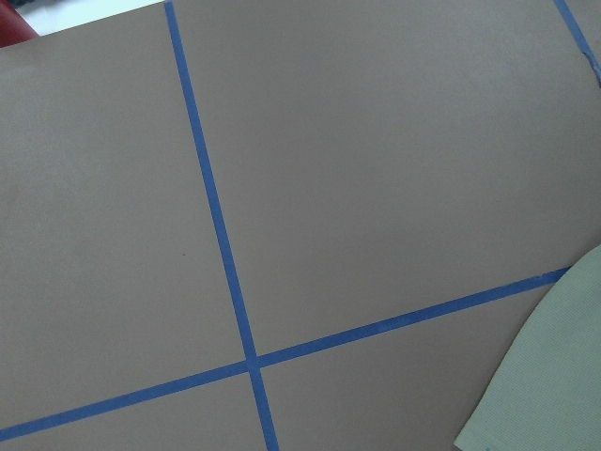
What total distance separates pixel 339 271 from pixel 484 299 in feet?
0.42

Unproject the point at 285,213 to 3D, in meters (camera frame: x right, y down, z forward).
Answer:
(-0.014, -0.014, 0.417)

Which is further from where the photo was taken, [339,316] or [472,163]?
[472,163]

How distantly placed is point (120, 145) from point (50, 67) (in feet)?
0.42

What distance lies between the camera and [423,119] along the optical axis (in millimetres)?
431

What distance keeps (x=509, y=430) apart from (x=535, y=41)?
374 millimetres

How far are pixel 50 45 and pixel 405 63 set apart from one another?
1.266 feet

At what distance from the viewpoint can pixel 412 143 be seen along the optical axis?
0.43 m

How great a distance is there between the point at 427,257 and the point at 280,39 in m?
0.27

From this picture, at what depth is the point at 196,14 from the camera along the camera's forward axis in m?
0.48

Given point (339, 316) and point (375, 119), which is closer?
point (339, 316)

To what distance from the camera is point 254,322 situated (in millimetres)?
394

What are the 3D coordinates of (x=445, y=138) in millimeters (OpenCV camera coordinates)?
(141, -87, 425)

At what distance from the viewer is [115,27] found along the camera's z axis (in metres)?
0.48

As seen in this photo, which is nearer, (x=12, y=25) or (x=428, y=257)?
(x=428, y=257)

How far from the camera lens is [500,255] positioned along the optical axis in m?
0.40

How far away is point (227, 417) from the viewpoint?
37.7cm

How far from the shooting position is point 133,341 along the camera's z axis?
15.62 inches

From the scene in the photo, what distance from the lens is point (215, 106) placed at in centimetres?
44.9

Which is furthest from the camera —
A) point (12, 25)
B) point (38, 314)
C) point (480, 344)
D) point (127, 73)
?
point (12, 25)

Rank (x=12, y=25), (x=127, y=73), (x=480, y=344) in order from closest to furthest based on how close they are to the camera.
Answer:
(x=480, y=344) < (x=127, y=73) < (x=12, y=25)

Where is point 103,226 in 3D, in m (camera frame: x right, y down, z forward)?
(-0.192, -0.001, 0.425)

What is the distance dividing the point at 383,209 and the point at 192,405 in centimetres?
24.5
